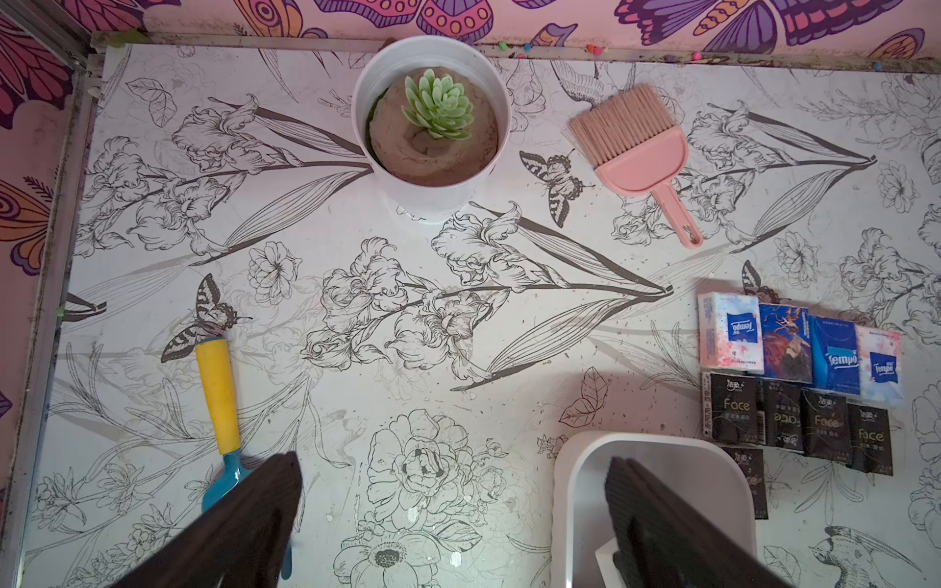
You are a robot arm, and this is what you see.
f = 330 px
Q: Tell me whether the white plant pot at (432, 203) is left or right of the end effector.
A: left
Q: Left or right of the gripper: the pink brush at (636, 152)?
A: right
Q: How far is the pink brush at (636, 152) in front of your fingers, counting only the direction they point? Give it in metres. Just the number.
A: 0.357
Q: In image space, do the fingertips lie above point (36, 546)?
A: yes
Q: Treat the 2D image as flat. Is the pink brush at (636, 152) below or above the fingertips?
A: above
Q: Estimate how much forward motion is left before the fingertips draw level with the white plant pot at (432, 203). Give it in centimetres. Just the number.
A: 23.2
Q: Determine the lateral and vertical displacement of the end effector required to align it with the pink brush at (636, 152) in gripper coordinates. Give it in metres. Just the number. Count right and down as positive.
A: (0.212, -0.046)
